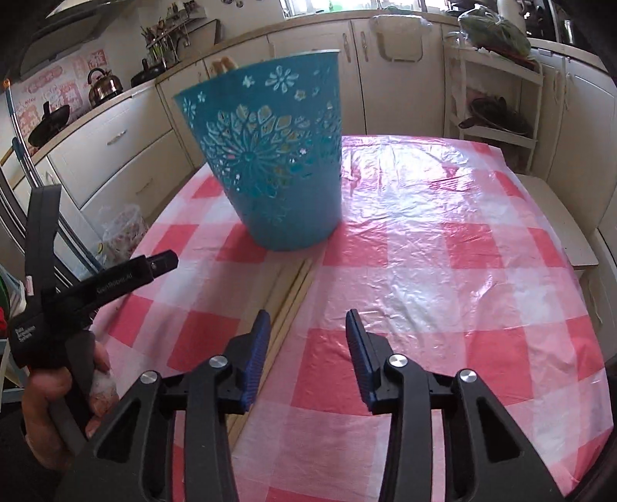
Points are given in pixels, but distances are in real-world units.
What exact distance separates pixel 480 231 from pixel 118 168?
1.39 metres

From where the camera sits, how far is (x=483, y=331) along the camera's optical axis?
12.7cm

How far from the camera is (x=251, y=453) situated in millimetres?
105

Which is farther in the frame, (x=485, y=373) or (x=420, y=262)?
(x=420, y=262)

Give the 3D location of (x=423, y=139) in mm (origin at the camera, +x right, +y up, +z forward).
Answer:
(187, 193, 318)

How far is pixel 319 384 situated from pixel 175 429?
113mm

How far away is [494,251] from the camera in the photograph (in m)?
0.17

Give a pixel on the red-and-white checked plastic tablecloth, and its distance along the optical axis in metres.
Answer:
(444,270), 0.169 metres

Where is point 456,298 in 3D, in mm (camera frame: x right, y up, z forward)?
(111, -30, 151)

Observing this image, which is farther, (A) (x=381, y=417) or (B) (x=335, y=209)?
(B) (x=335, y=209)

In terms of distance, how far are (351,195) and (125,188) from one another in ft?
4.03

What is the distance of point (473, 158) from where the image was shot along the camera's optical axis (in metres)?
0.27

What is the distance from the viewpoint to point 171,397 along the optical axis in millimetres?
62

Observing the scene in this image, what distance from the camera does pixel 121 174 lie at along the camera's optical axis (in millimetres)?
874

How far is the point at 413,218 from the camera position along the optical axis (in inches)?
8.44

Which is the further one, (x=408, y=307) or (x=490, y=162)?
(x=490, y=162)

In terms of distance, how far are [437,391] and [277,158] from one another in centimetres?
15.1

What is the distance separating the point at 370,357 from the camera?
0.08m
